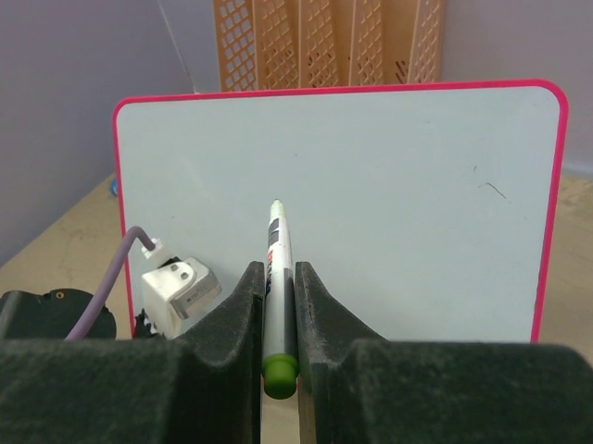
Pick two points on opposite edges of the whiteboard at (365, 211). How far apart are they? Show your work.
Physical size ~ 40.5 cm
Opposite edges: (121, 211), (553, 211)
Size in pixels = 553 - 121 = 432 px
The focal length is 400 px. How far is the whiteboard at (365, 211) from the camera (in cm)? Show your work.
Depth = focal length * physical size / size in pixels = 400 * 40.5 / 432 = 37.5 cm
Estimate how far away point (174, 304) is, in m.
0.308
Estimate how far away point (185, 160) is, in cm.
39.7
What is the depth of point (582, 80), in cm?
50.4
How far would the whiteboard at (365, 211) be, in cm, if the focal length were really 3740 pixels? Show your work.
Depth = focal length * physical size / size in pixels = 3740 * 40.5 / 432 = 350.6 cm
